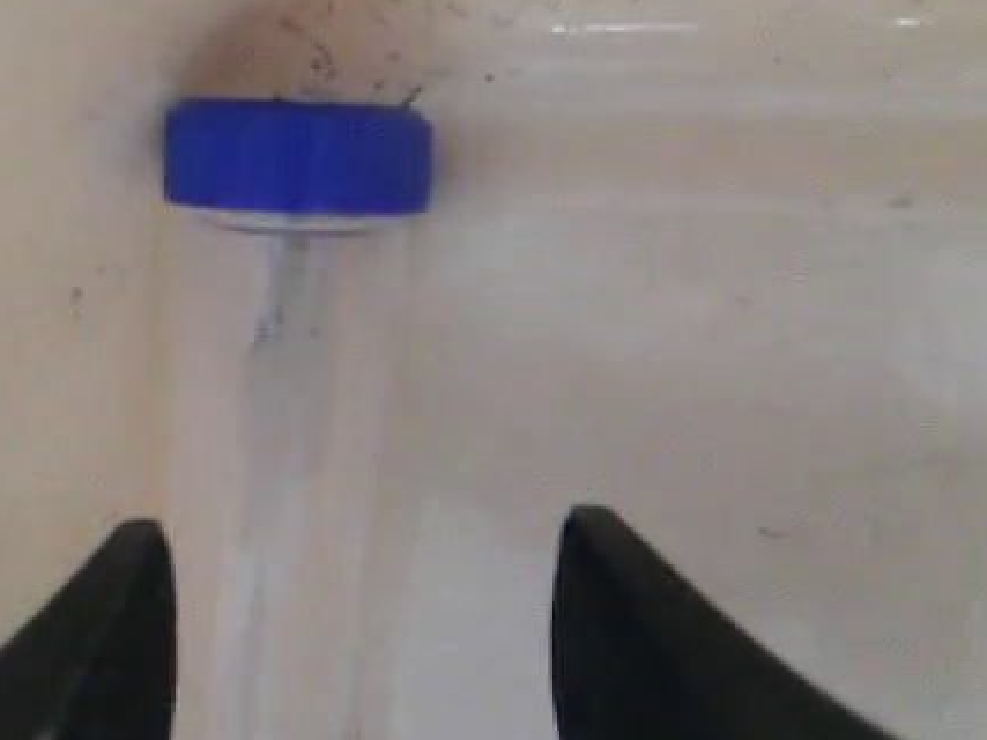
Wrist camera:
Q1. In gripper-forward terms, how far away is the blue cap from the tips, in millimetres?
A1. 26

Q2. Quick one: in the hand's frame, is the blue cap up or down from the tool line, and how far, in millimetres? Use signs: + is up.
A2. +41

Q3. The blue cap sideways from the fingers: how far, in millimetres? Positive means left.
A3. +7

